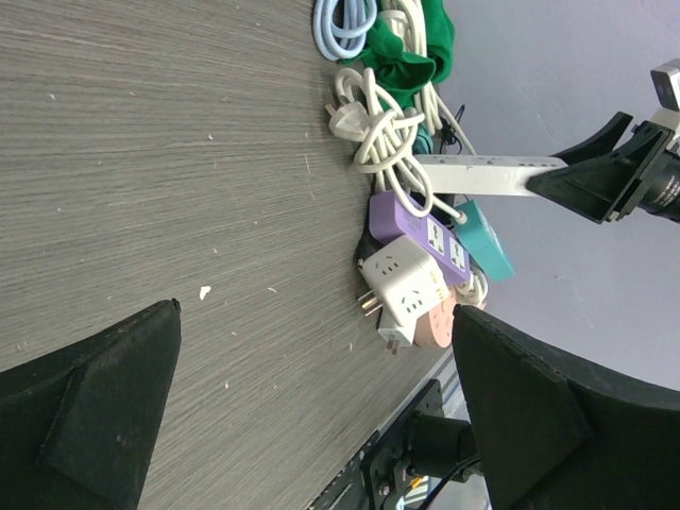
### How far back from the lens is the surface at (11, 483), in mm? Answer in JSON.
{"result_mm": 67}

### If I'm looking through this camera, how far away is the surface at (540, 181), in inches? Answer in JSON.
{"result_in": 18.2}

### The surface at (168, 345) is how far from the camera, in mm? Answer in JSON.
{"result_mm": 137}

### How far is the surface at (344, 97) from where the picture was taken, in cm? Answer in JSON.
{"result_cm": 41.6}

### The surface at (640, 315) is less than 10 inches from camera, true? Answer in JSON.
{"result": false}

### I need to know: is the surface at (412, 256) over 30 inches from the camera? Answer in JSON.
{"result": false}

